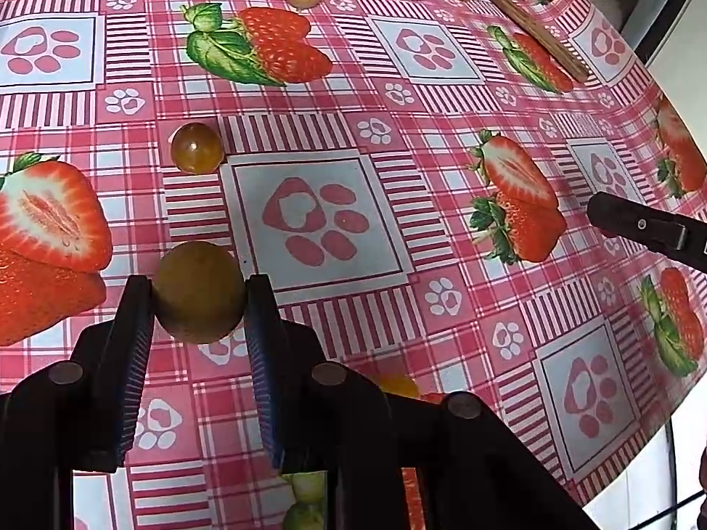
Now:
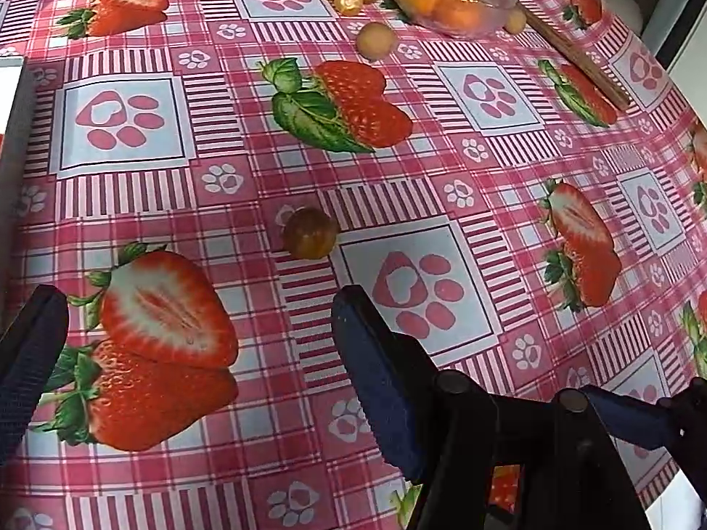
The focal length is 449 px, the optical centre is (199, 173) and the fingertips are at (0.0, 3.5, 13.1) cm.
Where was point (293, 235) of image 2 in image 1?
[179, 150]
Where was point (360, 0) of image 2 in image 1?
out of view
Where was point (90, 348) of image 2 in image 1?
out of view
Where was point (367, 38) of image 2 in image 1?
out of view
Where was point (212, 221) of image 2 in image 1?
[107, 136]
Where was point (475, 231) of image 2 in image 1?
[388, 167]
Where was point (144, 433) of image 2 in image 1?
[9, 328]
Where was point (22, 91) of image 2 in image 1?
out of view
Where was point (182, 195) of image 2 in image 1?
[83, 114]
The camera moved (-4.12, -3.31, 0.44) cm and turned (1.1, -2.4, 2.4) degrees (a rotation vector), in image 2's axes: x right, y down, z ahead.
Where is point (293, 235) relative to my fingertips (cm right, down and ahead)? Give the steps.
Same point in image 1: (179, 150)
Lens distortion: small
With the camera's turn undone = (179, 150) rotated by (-1.1, 2.4, -2.4) degrees = (197, 159)
Parallax in x = 197 − 293 = -96 px
Pixels from centre = 197 − 199 = -2 px
Depth = (focal length × move right − pixels from centre × move ahead) / parallax = (449 × (-4.12) − (-2) × 0.44) / (-96) = (-1849.88 − (-0.88)) / (-96) = -1849 / (-96) = 19.3 cm
Right of the camera ≈ 4.2 cm
Down from the camera ≈ 2.7 cm
Offset = (right, down, depth) − fingertips = (4.2, 2.7, 19.3) − (0.0, 3.5, 13.1) = (4.2, -0.8, 6.2) cm
Is that point where the fingertips would close? no
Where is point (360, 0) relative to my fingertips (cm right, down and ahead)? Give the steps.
Same point in image 1: out of view, so can't triangulate
Estimated depth ≈ 30.2 cm
Right of the camera ≈ 12.0 cm
Down from the camera ≈ -12.9 cm
Offset = (right, down, depth) − fingertips = (12.0, -12.9, 30.2) − (0.0, 3.5, 13.1) = (12.0, -16.4, 17.1) cm
Is that point where the fingertips would close? no
